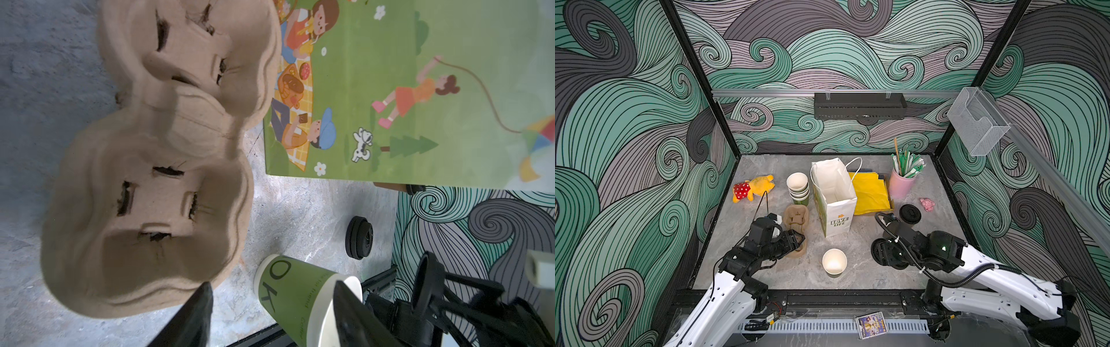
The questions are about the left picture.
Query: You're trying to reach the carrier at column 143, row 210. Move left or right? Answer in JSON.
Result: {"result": "left"}
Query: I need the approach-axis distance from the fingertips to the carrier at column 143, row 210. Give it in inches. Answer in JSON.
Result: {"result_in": 2.1}
